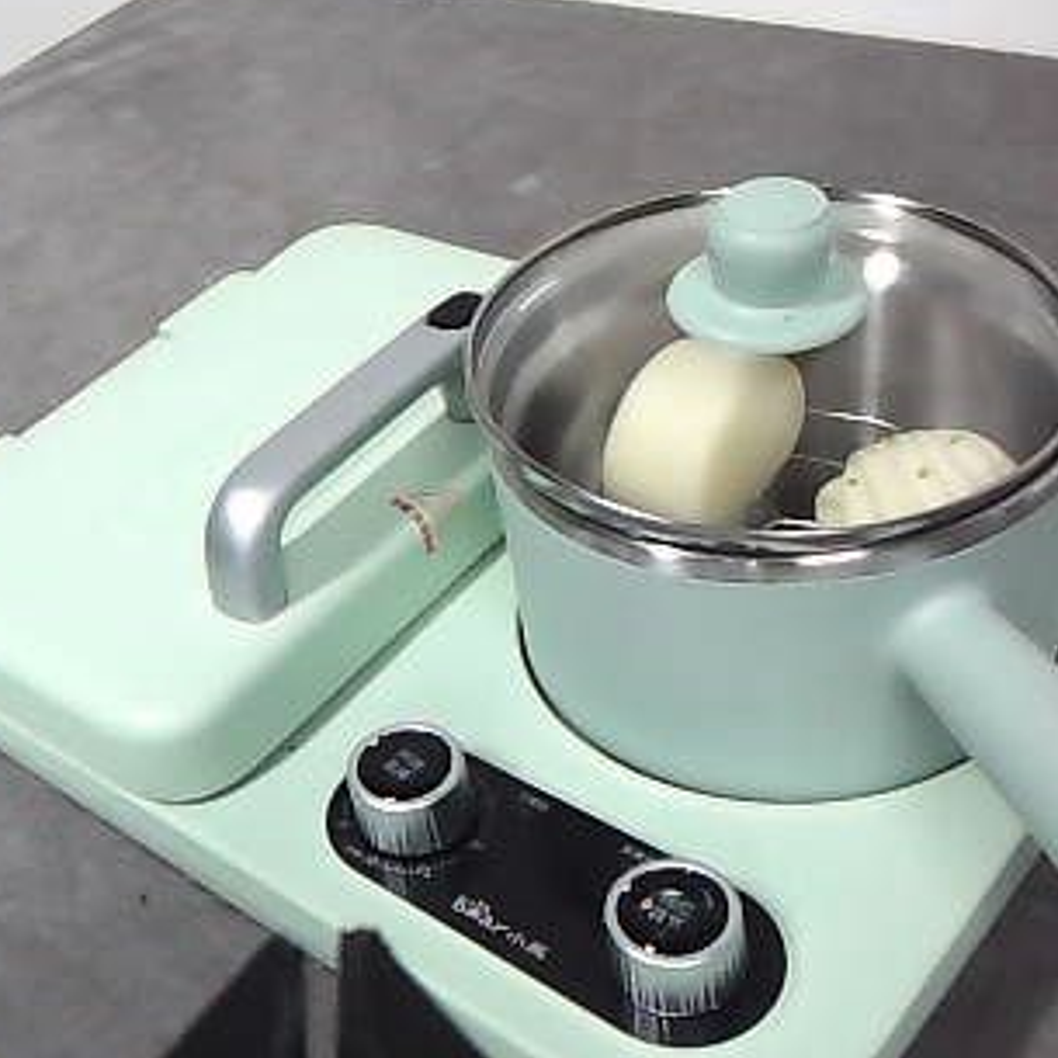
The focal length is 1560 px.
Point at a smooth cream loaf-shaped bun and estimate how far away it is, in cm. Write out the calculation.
Pixel: (705, 428)
Endpoints: (617, 410), (789, 453)
Size in pixels = sqrt((789 - 617)^2 + (453 - 410)^2) = 177 px
Actual size: about 5.0 cm
Depth = focal length * actual size / size in pixels = 1560 * 5.0 / 177 = 44.1 cm
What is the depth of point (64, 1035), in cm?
47.4
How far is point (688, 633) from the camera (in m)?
0.39
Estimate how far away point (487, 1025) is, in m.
0.39
